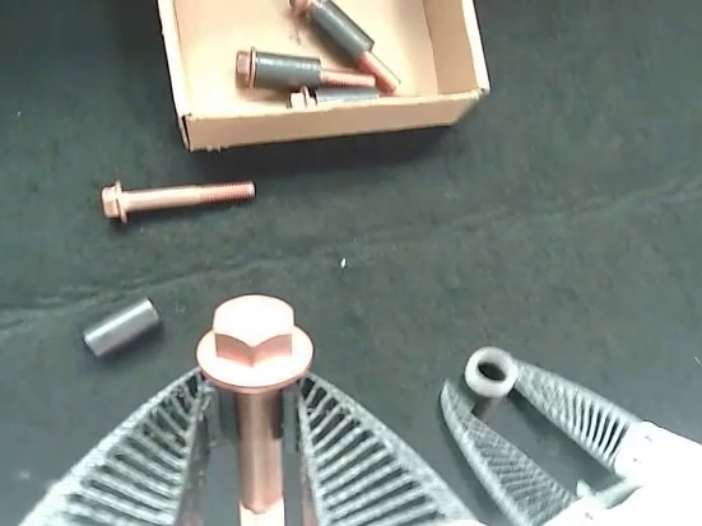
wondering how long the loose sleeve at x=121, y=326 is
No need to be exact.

Roughly 3 cm at its longest.

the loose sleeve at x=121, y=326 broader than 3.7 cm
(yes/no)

no

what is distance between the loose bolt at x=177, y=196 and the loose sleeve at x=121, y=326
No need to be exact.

That's roughly 7 cm.

